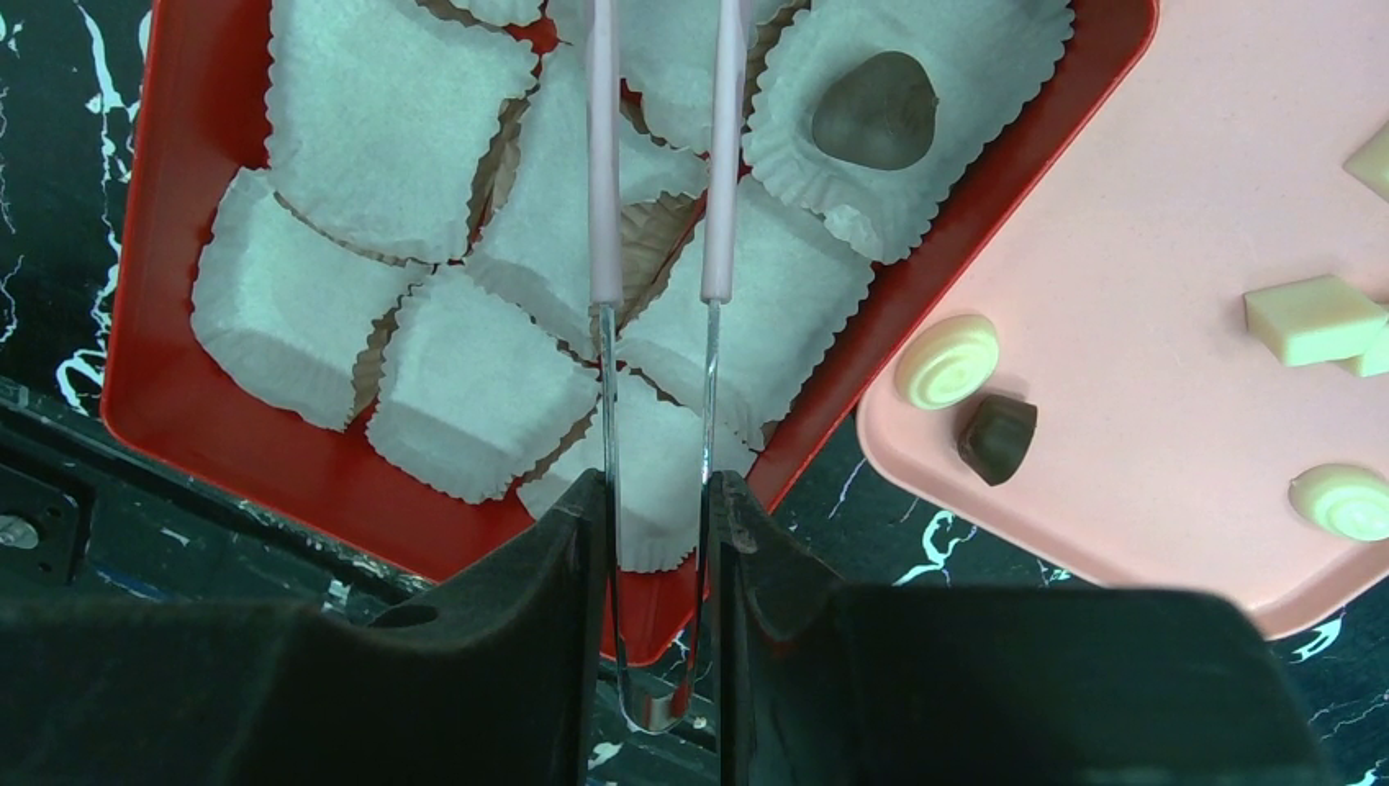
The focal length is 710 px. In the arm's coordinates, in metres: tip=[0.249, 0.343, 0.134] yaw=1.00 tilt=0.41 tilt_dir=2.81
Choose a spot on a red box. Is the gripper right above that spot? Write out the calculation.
Red box: pixel (180, 413)
Spot straight below the gripper: (701, 308)
Error right in the image ≈ -0.174 m
Error up in the image ≈ -0.030 m
Image right, in the arm's axes = (cos(yaw), sin(yaw)) = (cos(1.00), sin(1.00)) = (0.540, 0.841)
Image up, in the arm's axes = (-sin(yaw), cos(yaw)) = (-0.841, 0.540)
Move = error right · image right + error up · image up = -0.174 · (0.540, 0.841) + (-0.030) · (-0.841, 0.540) = (-0.069, -0.163) m
Target = tip + move = (0.249, 0.343) + (-0.069, -0.163) = (0.180, 0.180) m
Distance to move = √((-0.069)² + (-0.163)²) = 0.177 m
Lined up (within 0.02 m)? 0.177 ≥ 0.02, so no
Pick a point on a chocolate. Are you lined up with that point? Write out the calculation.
Chocolate: pixel (999, 426)
Spot straight below the gripper: (701, 308)
Error right in the image ≈ 0.104 m
Error up in the image ≈ -0.034 m
Image right, in the arm's axes = (cos(yaw), sin(yaw)) = (cos(1.00), sin(1.00)) = (0.540, 0.841)
Image up, in the arm's axes = (-sin(yaw), cos(yaw)) = (-0.841, 0.540)
Move = error right · image right + error up · image up = 0.104 · (0.540, 0.841) + (-0.034) · (-0.841, 0.540) = (0.085, 0.069) m
Target = tip + move = (0.249, 0.343) + (0.085, 0.069) = (0.334, 0.412) m
Distance to move = √(0.085² + 0.069²) = 0.109 m
Lined up (within 0.02 m)? 0.109 ≥ 0.02, so no
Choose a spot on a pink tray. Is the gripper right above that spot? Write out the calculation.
Pink tray: pixel (1198, 205)
Spot straight below the gripper: (701, 308)
Error right in the image ≈ 0.157 m
Error up in the image ≈ 0.039 m
Image right, in the arm's axes = (cos(yaw), sin(yaw)) = (cos(1.00), sin(1.00)) = (0.540, 0.841)
Image up, in the arm's axes = (-sin(yaw), cos(yaw)) = (-0.841, 0.540)
Move = error right · image right + error up · image up = 0.157 · (0.540, 0.841) + 0.039 · (-0.841, 0.540) = (0.052, 0.153) m
Target = tip + move = (0.249, 0.343) + (0.052, 0.153) = (0.301, 0.496) m
Distance to move = √(0.052² + 0.153²) = 0.162 m
Lined up (within 0.02 m)? 0.162 ≥ 0.02, so no
